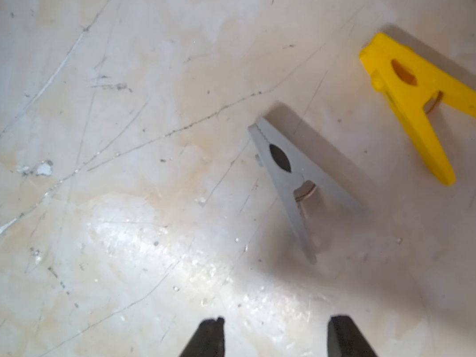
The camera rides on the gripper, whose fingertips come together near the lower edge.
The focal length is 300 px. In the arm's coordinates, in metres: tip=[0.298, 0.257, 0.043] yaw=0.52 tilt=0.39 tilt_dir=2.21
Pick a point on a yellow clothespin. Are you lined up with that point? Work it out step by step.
Yellow clothespin: at (407, 78)
Going straight down, the gripper lands at: (286, 295)
Offset right in the picture ≈ 0.043 m
Offset up in the picture ≈ 0.083 m
Picture right, in the arm's axes = (cos(yaw), sin(yaw)) = (cos(0.52), sin(0.52)) = (0.868, 0.497)
Picture up, in the arm's axes = (-sin(yaw), cos(yaw)) = (-0.497, 0.868)
Move = offset right × picture right + offset up × picture up = 0.043 × (0.868, 0.497) + 0.083 × (-0.497, 0.868) = (-0.004, 0.093) m
Goal = tip + move = (0.298, 0.257) + (-0.004, 0.093) = (0.294, 0.350) m
Distance to move = √((-0.004)² + 0.093²) = 0.093 m
Lined up (within 0.02 m)? 0.093 ≥ 0.02, so no
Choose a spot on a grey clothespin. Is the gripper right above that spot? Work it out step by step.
Grey clothespin: at (291, 168)
Going straight down, the gripper lands at: (286, 295)
Offset right in the picture ≈ 0.002 m
Offset up in the picture ≈ 0.051 m
Picture right, in the arm's axes = (cos(yaw), sin(yaw)) = (cos(0.52), sin(0.52)) = (0.868, 0.497)
Picture up, in the arm's axes = (-sin(yaw), cos(yaw)) = (-0.497, 0.868)
Move = offset right × picture right + offset up × picture up = 0.002 × (0.868, 0.497) + 0.051 × (-0.497, 0.868) = (-0.024, 0.045) m
Goal = tip + move = (0.298, 0.257) + (-0.024, 0.045) = (0.274, 0.302) m
Distance to move = √((-0.024)² + 0.045²) = 0.051 m
Lined up (within 0.02 m)? 0.051 ≥ 0.02, so no
